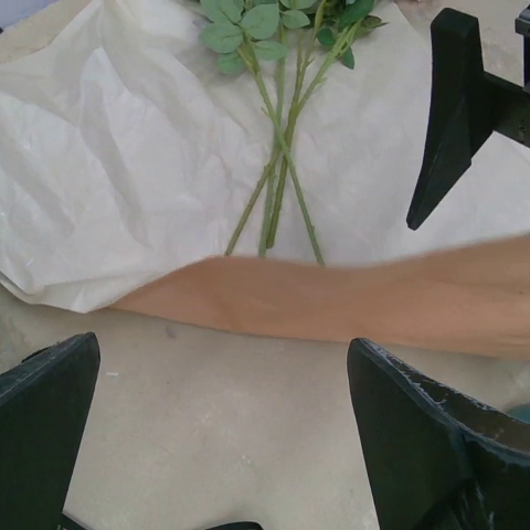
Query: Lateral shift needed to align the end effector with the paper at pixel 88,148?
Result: 13.4 cm to the left
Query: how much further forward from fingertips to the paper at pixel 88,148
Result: around 28.3 cm
